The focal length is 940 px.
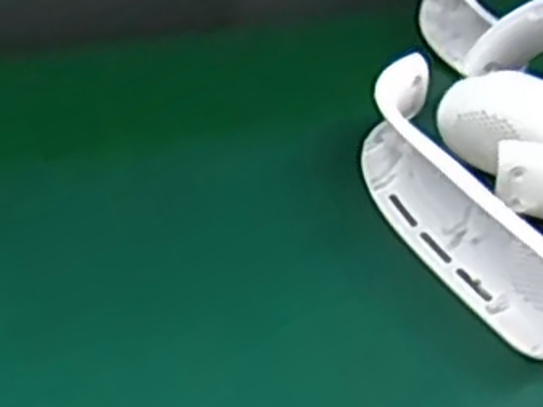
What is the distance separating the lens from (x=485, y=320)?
0.434 m

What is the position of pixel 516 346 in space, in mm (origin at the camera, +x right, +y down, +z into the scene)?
(107, 63, 421)

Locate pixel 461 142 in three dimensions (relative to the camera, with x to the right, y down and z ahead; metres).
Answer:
(0.102, -0.033, 0.512)

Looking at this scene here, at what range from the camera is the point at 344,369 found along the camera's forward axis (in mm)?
418

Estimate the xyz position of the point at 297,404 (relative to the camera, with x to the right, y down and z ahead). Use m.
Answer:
(0.011, 0.086, 0.406)

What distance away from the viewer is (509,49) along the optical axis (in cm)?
55.6

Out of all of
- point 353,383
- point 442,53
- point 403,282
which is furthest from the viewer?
point 442,53

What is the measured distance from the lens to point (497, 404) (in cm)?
40.1

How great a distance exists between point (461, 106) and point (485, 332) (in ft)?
0.447

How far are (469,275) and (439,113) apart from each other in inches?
4.34

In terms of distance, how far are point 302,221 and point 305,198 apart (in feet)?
0.072

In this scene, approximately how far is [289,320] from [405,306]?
0.179 ft

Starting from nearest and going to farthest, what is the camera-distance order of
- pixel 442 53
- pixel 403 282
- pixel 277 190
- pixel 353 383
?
pixel 353 383 → pixel 403 282 → pixel 277 190 → pixel 442 53

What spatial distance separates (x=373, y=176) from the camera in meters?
0.504

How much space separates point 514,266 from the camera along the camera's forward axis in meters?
0.442

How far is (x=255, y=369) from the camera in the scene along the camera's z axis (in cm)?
42.1

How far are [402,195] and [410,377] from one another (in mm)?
110

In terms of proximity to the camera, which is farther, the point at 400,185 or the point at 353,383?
the point at 400,185

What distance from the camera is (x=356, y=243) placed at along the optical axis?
475 millimetres

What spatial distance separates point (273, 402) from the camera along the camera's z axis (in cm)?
40.7

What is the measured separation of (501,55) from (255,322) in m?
0.233

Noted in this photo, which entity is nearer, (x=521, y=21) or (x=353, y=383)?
(x=353, y=383)
